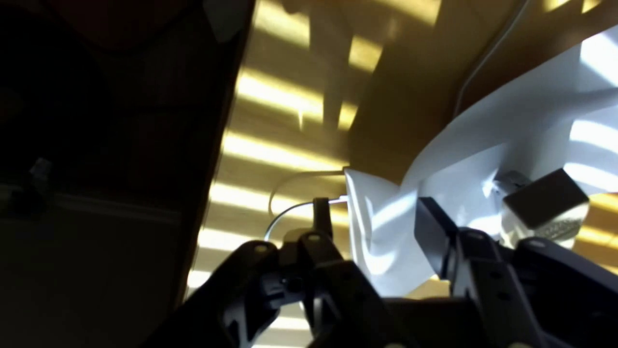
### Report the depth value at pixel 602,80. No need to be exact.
About 20 cm

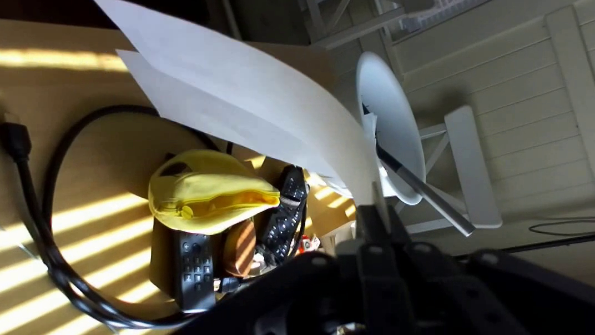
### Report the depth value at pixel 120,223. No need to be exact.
About 40 cm

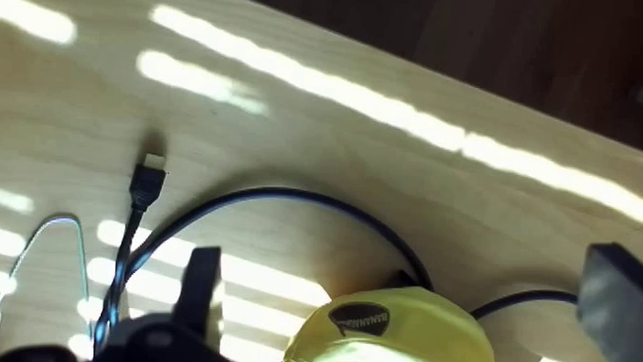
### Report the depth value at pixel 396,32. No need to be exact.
About 123 cm

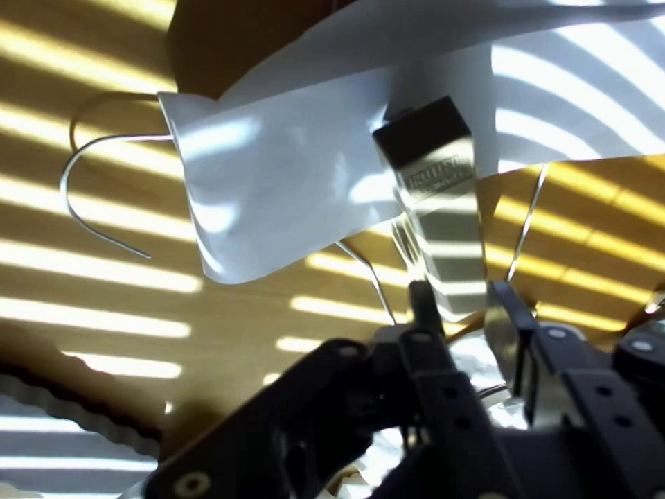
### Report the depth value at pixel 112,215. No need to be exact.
About 23 cm

